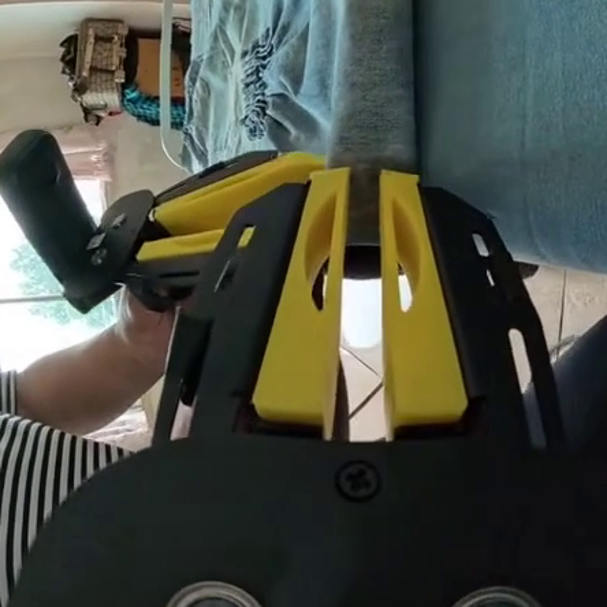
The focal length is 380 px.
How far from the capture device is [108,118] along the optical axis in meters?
3.070

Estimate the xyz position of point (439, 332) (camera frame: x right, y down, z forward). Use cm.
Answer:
(2.7, 0.7, 7.5)

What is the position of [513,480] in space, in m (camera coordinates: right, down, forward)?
(0.029, 0.028, 0.051)

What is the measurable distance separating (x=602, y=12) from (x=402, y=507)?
0.176 m

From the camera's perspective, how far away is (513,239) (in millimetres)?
172

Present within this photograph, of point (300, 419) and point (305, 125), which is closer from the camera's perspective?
point (300, 419)

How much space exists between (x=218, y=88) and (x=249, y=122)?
0.349m

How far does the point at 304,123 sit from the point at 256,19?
286mm

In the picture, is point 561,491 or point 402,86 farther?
point 402,86

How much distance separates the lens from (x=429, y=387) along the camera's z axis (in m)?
0.069

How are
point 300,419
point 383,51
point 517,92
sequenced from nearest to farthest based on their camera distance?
point 300,419 → point 517,92 → point 383,51

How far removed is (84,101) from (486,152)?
10.057ft

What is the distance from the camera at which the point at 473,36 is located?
0.151 m

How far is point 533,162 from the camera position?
0.472ft

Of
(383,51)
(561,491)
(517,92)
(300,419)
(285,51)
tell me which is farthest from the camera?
(285,51)

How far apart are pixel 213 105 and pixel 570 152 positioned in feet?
2.489

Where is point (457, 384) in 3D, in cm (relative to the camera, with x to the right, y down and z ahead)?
(2.8, 1.6, 6.8)

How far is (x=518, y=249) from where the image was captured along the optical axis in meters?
0.173

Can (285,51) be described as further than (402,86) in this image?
Yes

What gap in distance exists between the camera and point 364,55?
0.177 m

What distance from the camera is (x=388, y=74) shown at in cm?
17.6

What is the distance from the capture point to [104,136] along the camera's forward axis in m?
3.128

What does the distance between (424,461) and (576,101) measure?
0.152 meters
